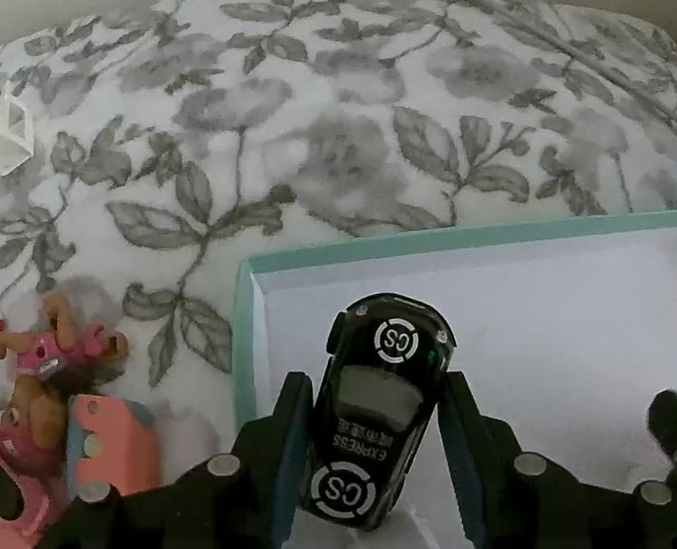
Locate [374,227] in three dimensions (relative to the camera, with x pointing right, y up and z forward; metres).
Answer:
(0.016, 0.022, 0.198)

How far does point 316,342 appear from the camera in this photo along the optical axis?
173mm

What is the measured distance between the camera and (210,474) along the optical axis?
0.255 feet

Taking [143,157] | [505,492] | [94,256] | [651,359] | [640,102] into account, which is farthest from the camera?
[640,102]

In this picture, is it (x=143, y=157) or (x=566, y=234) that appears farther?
(x=143, y=157)

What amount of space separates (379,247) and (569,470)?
0.123m

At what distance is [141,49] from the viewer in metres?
0.266

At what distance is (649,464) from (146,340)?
0.234 meters

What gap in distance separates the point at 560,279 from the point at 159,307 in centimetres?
18.4

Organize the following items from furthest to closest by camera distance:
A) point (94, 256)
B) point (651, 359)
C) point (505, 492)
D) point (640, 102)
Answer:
point (640, 102), point (94, 256), point (651, 359), point (505, 492)

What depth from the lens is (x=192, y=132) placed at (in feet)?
0.738

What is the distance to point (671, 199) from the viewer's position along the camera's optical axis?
0.207m

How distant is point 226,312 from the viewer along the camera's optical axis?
18.2 centimetres

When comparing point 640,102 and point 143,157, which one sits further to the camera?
point 640,102

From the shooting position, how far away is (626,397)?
158 millimetres

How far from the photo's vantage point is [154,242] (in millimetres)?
197

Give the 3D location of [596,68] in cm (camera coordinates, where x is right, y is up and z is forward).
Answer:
(19.1, 15.7, 25.6)

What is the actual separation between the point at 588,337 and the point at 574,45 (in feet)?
0.802

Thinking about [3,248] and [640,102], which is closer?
[3,248]

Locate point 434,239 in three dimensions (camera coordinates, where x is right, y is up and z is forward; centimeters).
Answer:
(3.8, 1.4, 16.7)

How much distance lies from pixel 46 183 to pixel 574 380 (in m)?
0.303

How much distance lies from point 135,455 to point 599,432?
0.622 ft

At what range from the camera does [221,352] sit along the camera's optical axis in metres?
0.175
